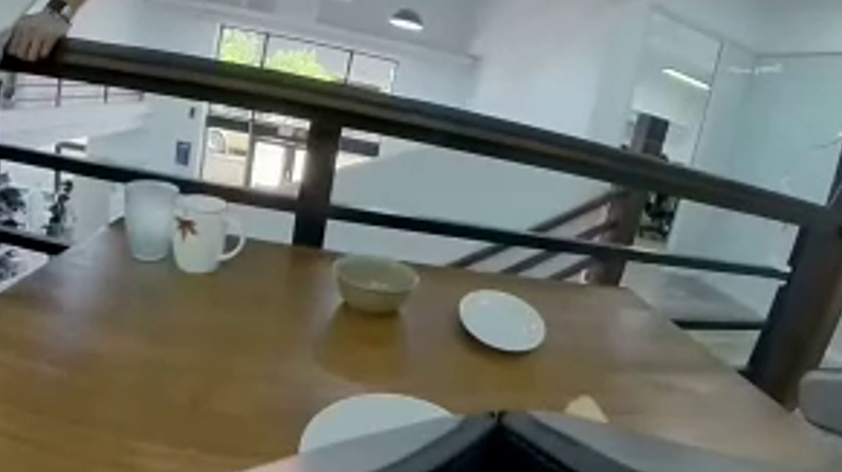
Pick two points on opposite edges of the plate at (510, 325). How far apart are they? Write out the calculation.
Physical size ~ 12.9 cm
Edges: (460, 300), (541, 341)
Size in the image = sqrt((541 - 460)**2 + (341 - 300)**2) = 91 px
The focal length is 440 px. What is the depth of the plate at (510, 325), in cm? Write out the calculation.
Depth = focal length * physical size / size in the image = 440 * 12.9 / 91 = 62.4 cm
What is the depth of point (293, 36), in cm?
470.6
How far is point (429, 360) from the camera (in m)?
0.492
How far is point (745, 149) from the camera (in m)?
4.088
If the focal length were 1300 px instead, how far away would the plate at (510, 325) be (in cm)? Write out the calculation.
Depth = focal length * physical size / size in the image = 1300 * 12.9 / 91 = 184.3 cm
